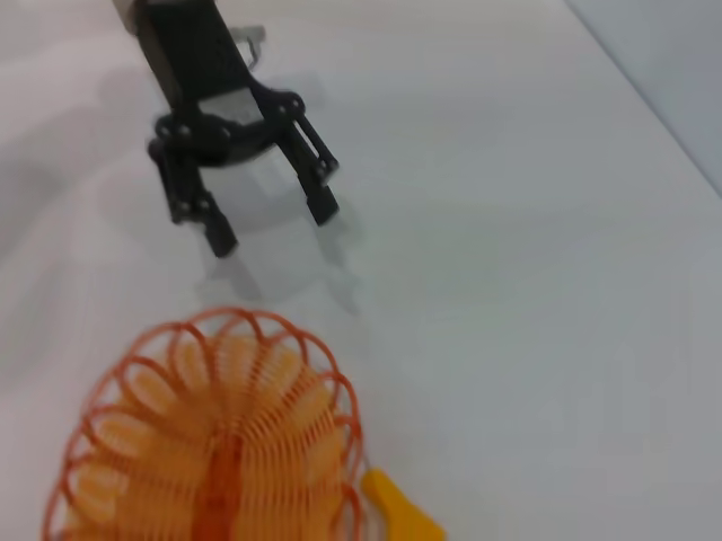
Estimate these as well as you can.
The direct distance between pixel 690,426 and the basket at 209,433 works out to 10.8 in.
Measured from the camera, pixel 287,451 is 13.7 in away.
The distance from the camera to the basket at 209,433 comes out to 13.7 in.
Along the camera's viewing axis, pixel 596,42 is 28.3 in out.
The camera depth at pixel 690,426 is 15.8 in.
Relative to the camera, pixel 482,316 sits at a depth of 17.2 in.
